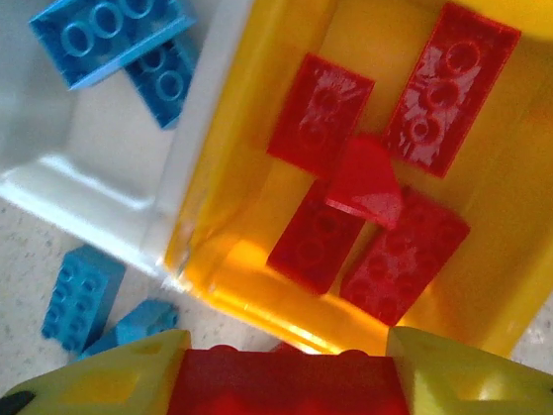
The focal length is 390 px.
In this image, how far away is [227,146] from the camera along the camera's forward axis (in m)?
0.129

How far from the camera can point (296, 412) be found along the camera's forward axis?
70 millimetres

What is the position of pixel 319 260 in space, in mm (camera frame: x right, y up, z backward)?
(20, -26, -185)

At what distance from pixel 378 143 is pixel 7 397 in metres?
0.145

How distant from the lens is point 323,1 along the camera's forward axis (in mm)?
152

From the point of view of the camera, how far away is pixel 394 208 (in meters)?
0.158

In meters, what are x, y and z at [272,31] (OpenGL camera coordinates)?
(-0.001, 0.054, -0.118)

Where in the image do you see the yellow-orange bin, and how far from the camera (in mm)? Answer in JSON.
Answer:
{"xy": [519, 181], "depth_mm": 151}

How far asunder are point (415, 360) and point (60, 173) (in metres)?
0.210

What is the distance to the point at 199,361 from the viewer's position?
8.0 centimetres

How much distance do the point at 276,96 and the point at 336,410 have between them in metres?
0.115

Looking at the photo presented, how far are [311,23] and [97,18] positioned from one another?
0.295 feet

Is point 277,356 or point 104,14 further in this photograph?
point 104,14

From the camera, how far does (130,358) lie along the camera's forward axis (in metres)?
0.075

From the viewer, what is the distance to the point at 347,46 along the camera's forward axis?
0.181 m

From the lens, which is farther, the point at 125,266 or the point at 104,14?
the point at 125,266

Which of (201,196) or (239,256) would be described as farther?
(239,256)

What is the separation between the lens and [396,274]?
0.184 metres
